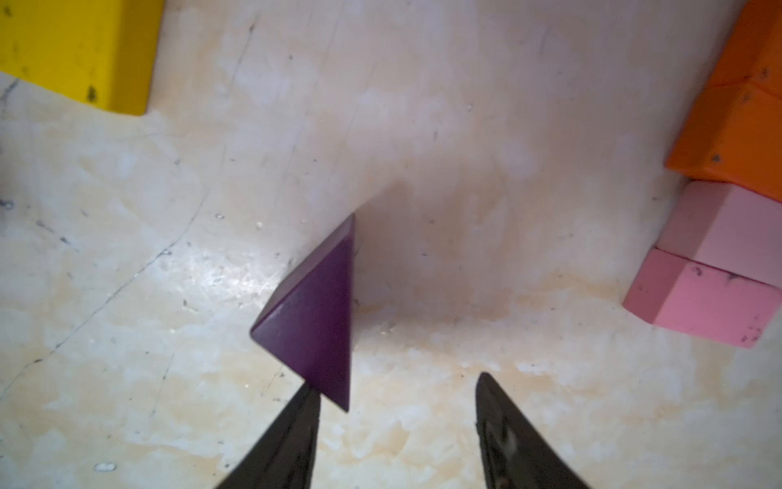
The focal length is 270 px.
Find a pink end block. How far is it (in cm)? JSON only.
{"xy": [685, 296], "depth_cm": 11.8}
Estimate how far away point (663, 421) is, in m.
0.16
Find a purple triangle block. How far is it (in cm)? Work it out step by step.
Position in the image: (302, 323)
Opposite edges: (262, 310), (350, 312)
Span in pixels = sqrt((350 - 262)^2 + (312 - 310)^2) = 88 px
Physical span ≈ 2.6 cm
Distance from the camera = focal length * physical span / span in pixels = 270 * 2.6 / 88 = 8.0 cm
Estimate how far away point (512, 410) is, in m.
0.08
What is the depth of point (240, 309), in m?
0.11
